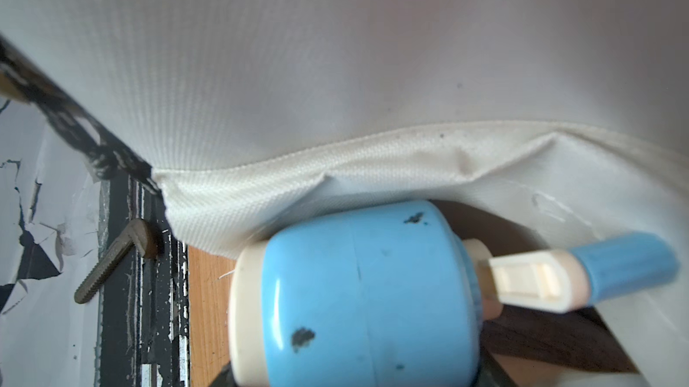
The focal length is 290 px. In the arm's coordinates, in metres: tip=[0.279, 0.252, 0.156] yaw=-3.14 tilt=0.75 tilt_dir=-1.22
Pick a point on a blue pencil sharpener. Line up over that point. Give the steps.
Blue pencil sharpener: at (359, 312)
Where the gripper would land: (363, 359)
Error right in the picture ≈ 0.007 m
Error up in the picture ≈ 0.017 m
Picture right, in the arm's axes = (cos(yaw), sin(yaw)) = (cos(-3.14), sin(-3.14)) = (-1.000, -0.002)
Picture up, in the arm's axes = (-sin(yaw), cos(yaw)) = (0.002, -1.000)
Move = error right * picture right + error up * picture up = 0.007 * (-1.000, -0.002) + 0.017 * (0.002, -1.000) = (-0.007, -0.017) m
Goal = tip + move = (0.279, 0.252) + (-0.007, -0.017) = (0.272, 0.235) m
Length of the move = sqrt((-0.007)^2 + (-0.017)^2) = 0.018 m
Lined up already (within 0.02 m)? 0.018 < 0.02, so yes
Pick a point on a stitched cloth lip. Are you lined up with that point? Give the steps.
Stitched cloth lip: at (359, 154)
Where the gripper would land: (363, 359)
Error right in the picture ≈ 0.009 m
Error up in the picture ≈ 0.054 m
Picture right, in the arm's axes = (cos(yaw), sin(yaw)) = (cos(-3.14), sin(-3.14)) = (-1.000, -0.002)
Picture up, in the arm's axes = (-sin(yaw), cos(yaw)) = (0.002, -1.000)
Move = error right * picture right + error up * picture up = 0.009 * (-1.000, -0.002) + 0.054 * (0.002, -1.000) = (-0.009, -0.054) m
Goal = tip + move = (0.279, 0.252) + (-0.009, -0.054) = (0.270, 0.198) m
Length of the move = sqrt((-0.009)^2 + (-0.054)^2) = 0.055 m
Lined up (within 0.02 m)? 0.055 >= 0.02, so no
